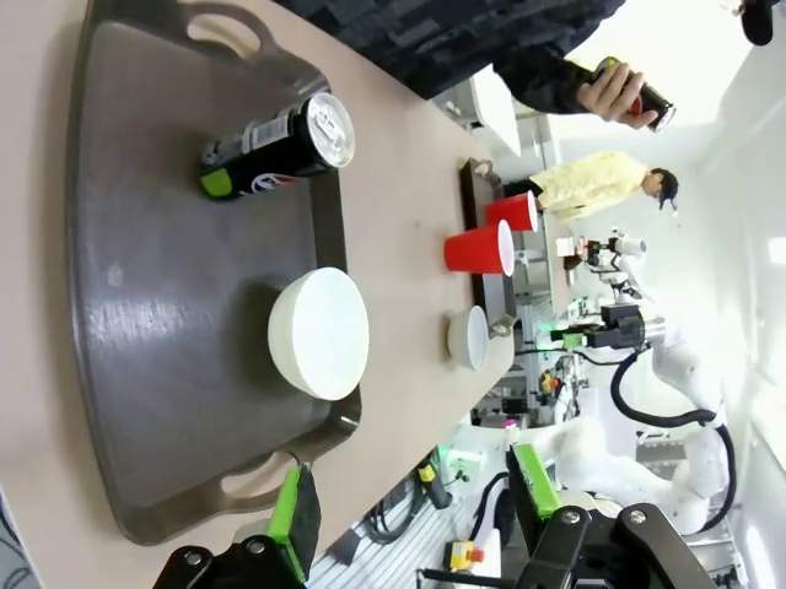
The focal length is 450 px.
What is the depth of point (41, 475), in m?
0.199
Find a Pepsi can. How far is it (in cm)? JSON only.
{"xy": [280, 138], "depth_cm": 27.5}
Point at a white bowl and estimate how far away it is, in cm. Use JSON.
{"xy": [321, 333], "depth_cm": 37.1}
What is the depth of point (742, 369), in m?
3.154
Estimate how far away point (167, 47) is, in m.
0.288
